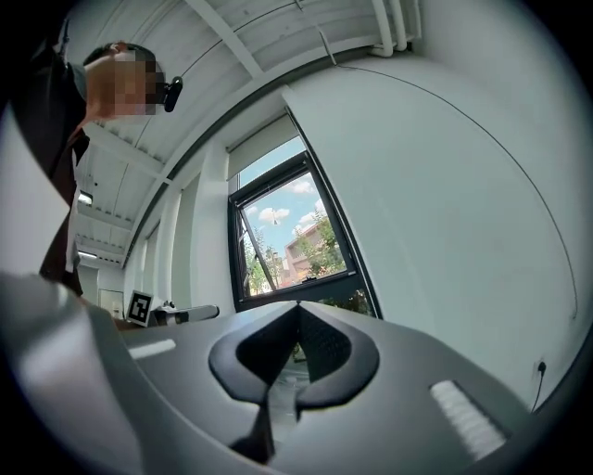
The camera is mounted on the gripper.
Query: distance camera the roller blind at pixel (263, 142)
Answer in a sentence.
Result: Looking through the camera, the roller blind at pixel (263, 142) is about 99.0cm away.
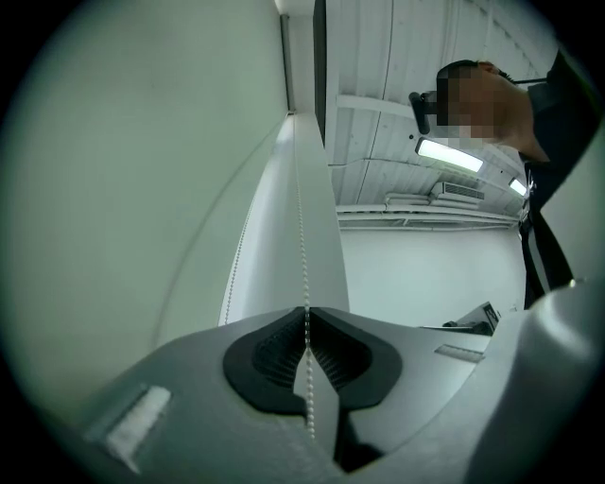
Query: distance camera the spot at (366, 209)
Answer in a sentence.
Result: Looking through the camera, the spot at (366, 209) is about 163.3cm away.
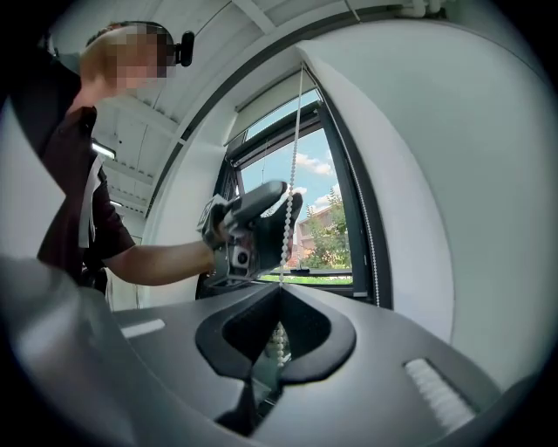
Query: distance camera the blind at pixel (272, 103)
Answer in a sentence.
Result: Looking through the camera, the blind at pixel (272, 103) is about 65.4cm away.
